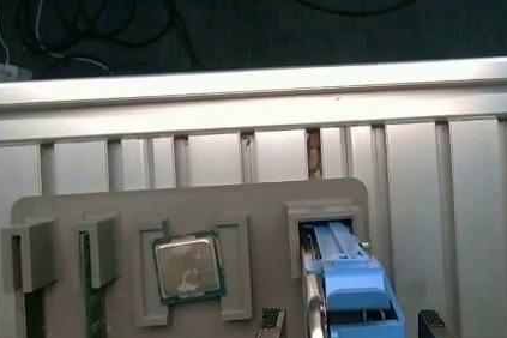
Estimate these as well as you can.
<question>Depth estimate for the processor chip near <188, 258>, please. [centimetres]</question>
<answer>26.3cm</answer>
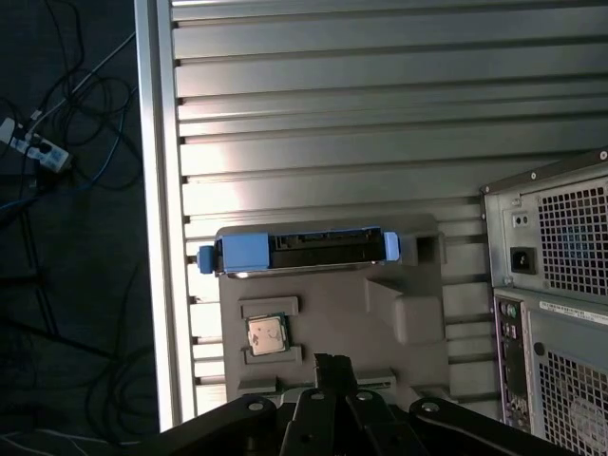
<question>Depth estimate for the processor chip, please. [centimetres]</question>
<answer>35.0cm</answer>
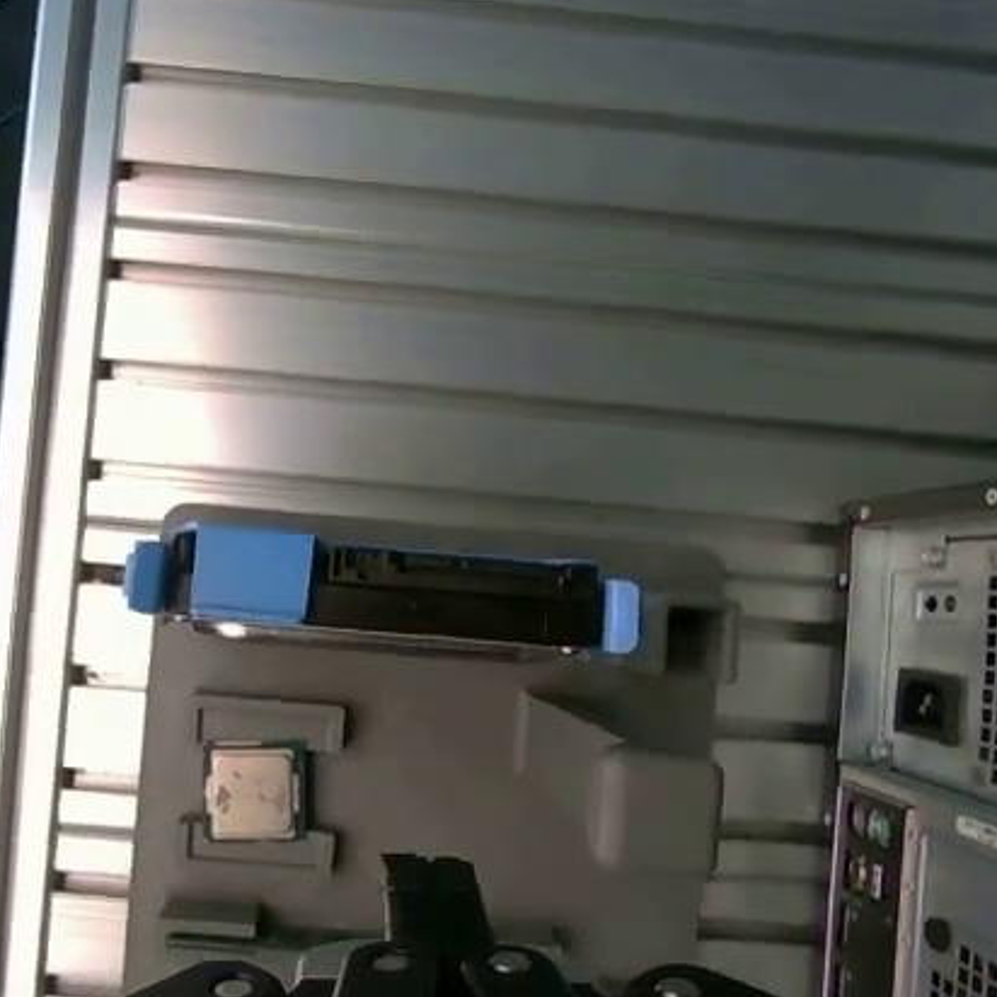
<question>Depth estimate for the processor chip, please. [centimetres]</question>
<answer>35.0cm</answer>
